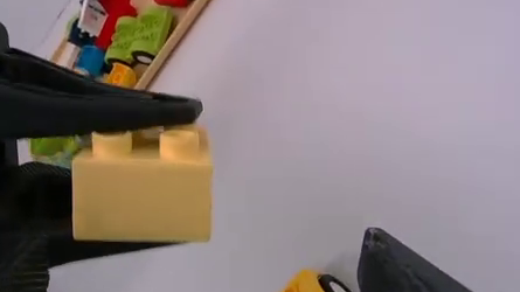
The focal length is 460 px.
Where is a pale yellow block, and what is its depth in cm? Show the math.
Position in the image: (140, 187)
Endpoints: (73, 183), (210, 183)
Size in pixels = 210 − 73 = 137 px
Physical size ≈ 3.1 cm
Depth = focal length × physical size ÷ size in pixels = 460 × 3.1 ÷ 137 = 10.4 cm
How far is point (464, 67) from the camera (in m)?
0.263
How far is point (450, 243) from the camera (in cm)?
22.9
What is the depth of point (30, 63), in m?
0.142
